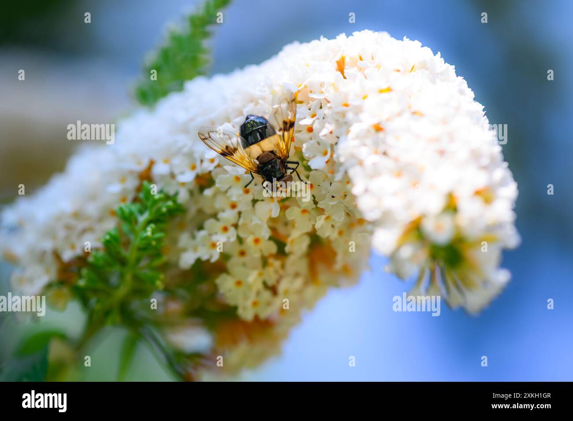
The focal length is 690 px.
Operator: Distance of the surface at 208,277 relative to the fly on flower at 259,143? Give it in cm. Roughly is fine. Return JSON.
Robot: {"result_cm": 4}
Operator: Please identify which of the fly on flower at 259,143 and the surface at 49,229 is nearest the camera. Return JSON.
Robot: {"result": "fly on flower at 259,143"}
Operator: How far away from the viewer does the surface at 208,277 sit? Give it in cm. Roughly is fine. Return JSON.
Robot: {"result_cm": 17}
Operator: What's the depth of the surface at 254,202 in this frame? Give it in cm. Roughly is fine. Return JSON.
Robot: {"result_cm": 15}
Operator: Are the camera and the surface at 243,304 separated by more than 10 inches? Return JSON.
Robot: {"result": false}
